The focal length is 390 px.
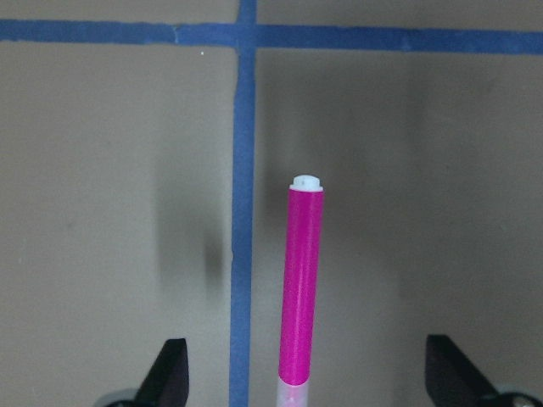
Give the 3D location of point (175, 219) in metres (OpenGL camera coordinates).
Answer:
(-0.047, -0.007, -0.189)

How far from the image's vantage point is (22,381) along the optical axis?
0.206 m

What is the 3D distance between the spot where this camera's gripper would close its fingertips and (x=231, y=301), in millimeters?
50

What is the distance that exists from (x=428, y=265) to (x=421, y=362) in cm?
5.0

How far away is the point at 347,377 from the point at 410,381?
0.103ft

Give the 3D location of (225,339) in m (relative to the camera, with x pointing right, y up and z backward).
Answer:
(-0.024, -0.068, -0.199)

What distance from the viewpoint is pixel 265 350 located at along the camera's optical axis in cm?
19.9

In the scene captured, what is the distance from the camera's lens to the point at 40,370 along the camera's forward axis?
0.670 ft

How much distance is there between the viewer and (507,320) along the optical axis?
192 millimetres

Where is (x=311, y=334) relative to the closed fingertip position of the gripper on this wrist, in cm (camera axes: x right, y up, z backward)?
(0.6, -0.6, -3.2)

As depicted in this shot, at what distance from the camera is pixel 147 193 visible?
18.8 cm

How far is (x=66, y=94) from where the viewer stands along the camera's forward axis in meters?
0.182

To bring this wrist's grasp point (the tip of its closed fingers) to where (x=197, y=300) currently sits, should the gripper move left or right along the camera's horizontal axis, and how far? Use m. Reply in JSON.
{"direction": "left", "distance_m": 0.050}

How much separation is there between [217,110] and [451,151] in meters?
0.109

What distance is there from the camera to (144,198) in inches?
7.41

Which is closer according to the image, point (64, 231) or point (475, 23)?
point (475, 23)

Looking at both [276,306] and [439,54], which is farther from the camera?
[276,306]

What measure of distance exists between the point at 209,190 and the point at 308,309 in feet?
0.241

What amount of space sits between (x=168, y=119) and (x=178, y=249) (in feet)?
0.205

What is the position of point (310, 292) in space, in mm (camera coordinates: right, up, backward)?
(18, -42, -186)

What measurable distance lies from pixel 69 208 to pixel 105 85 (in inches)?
2.41

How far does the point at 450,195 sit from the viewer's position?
183mm

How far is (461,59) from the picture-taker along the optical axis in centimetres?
17.4

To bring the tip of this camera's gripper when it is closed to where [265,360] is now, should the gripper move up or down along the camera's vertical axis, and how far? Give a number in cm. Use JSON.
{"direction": "down", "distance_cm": 2.2}
